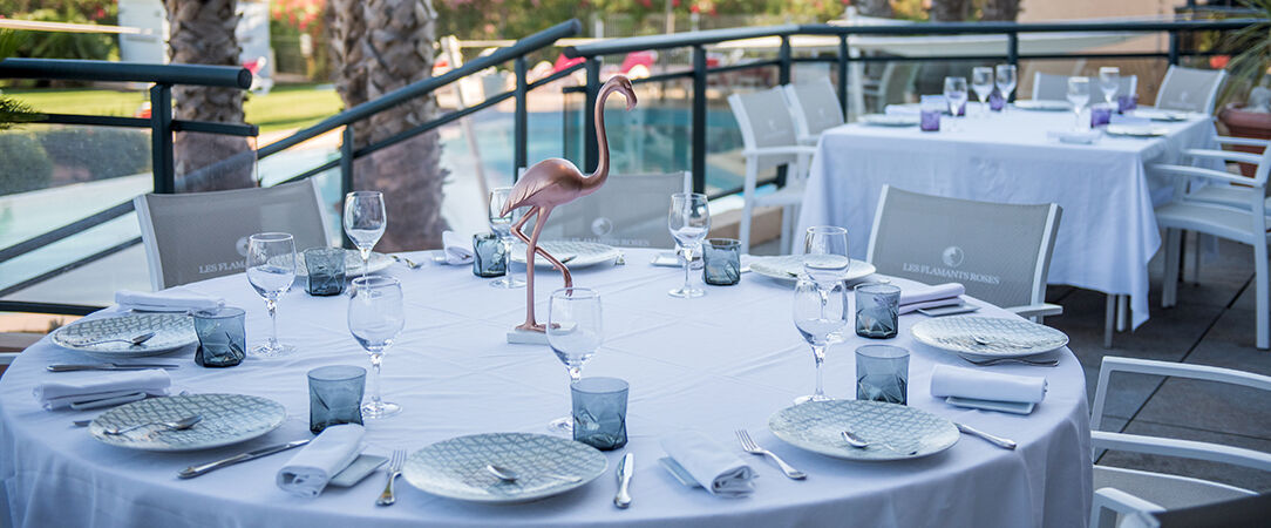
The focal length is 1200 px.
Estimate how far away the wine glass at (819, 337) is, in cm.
181.3
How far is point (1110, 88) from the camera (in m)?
5.48
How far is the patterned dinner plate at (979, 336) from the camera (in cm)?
218.0
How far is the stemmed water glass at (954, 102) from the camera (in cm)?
541.8
